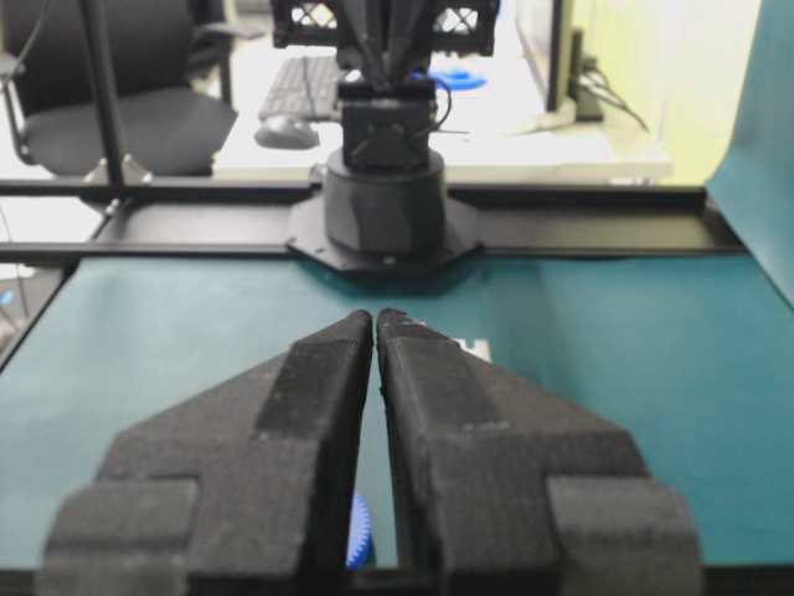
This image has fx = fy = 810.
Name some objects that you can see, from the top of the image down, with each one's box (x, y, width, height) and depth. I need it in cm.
black office chair: [0, 0, 237, 175]; 188.8 cm
computer monitor: [516, 0, 58, 112]; 120.2 cm
blue plastic object: [707, 1, 87, 306]; 80.5 cm
white desk: [213, 40, 459, 144]; 109.8 cm
black keyboard: [259, 56, 82, 66]; 129.9 cm
blue plastic object: [430, 67, 58, 25]; 133.5 cm
computer mouse: [254, 115, 66, 35]; 108.5 cm

